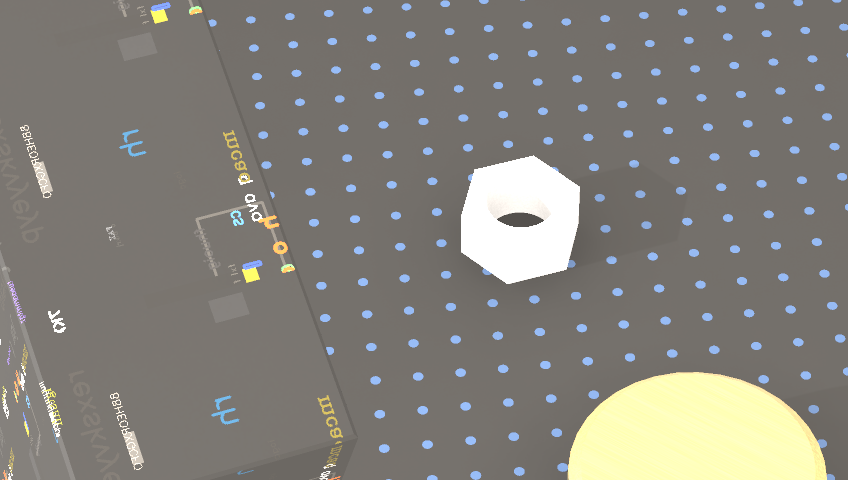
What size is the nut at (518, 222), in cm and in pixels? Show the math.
Physical size ≈ 4.7 cm
Edges: (504, 280), (535, 158)
Size in pixels = √((535 - 504)² + (280 - 158)²) = 126 px
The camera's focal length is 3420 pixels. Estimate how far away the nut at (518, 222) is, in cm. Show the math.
Depth = focal length · physical size / size in pixels = 3420 · 4.7 / 126 = 127.6 cm
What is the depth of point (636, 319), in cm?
120.8
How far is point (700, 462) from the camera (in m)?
1.12
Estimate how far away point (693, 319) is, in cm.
120.8
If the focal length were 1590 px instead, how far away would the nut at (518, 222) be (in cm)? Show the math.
Depth = focal length · physical size / size in pixels = 1590 · 4.7 / 126 = 59.3 cm
